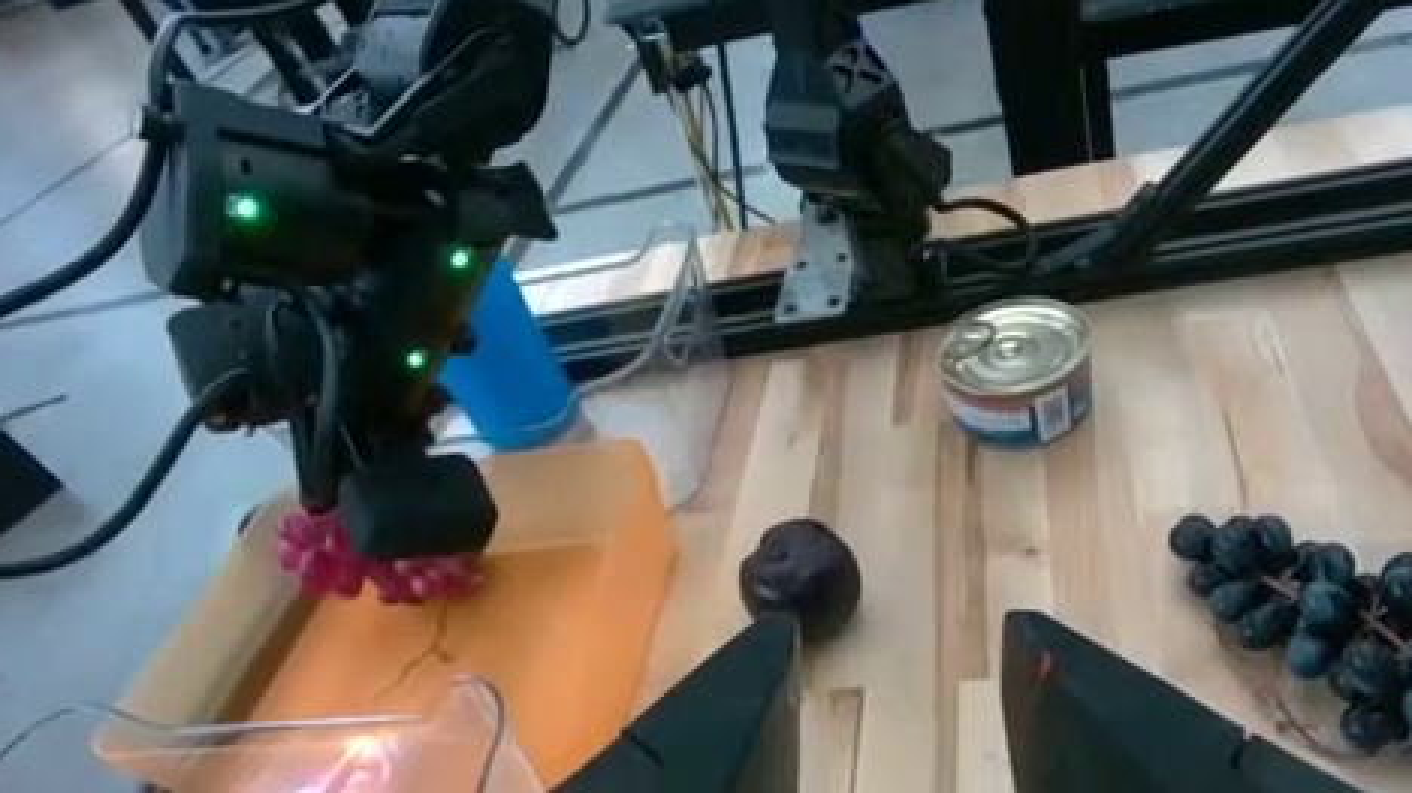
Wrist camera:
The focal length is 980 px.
Range to the dark fruit at [798, 571], in cm?

Around 45.4 centimetres.

How wide is the can, for grasping purposes, in cm?

Around 8.0 centimetres.

What's the depth of the can in this frame, in cm?

Around 53.0 centimetres.

